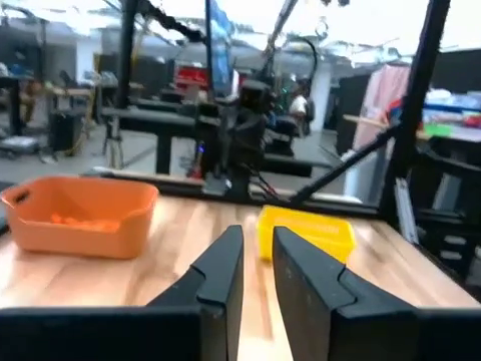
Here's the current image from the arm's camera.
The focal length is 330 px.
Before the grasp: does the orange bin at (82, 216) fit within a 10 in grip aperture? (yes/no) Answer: yes
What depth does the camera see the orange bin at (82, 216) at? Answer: 56.7 cm
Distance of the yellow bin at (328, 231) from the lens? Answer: 58.1 cm
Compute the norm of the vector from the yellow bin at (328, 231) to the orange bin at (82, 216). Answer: 43.5 cm
